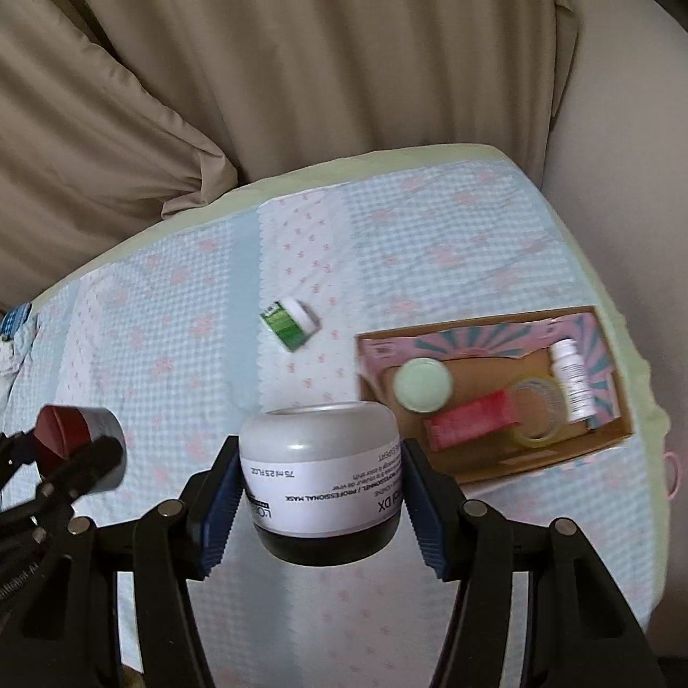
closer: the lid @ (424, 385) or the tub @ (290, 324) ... lid
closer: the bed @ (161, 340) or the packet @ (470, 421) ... packet
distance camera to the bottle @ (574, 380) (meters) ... 0.31
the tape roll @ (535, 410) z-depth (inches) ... 14
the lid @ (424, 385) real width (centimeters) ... 7
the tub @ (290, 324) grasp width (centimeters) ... 7
